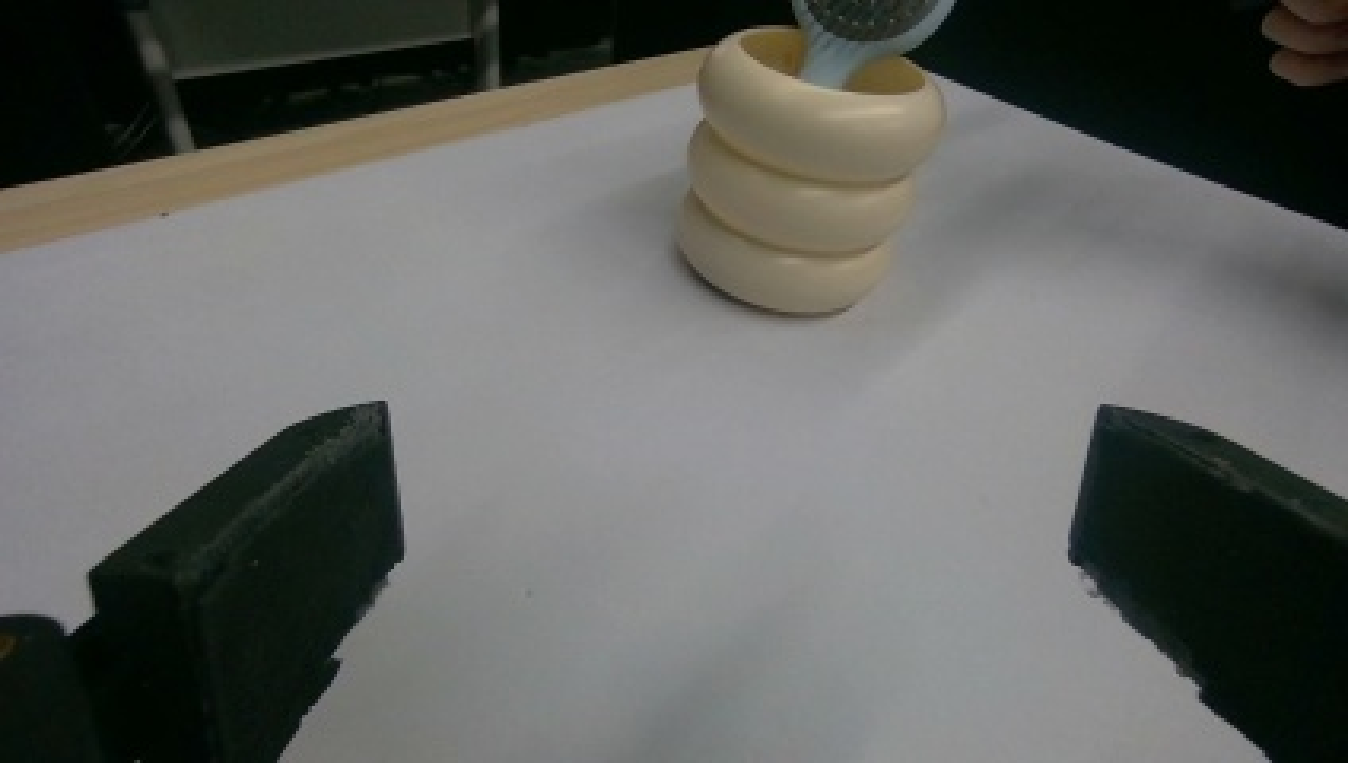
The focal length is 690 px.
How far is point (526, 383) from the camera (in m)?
0.261
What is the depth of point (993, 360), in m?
0.317
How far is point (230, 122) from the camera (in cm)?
170.4
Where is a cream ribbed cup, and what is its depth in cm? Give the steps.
Location: (805, 151)
Edges: (766, 308), (824, 89)
Size in pixels = √((824 - 766)² + (308 - 89)²) = 227 px
Real size ≈ 9.2 cm
Depth = focal length · real size / size in pixels = 690 · 9.2 / 227 = 28.0 cm
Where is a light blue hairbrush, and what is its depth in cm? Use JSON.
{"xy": [853, 36], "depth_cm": 28.1}
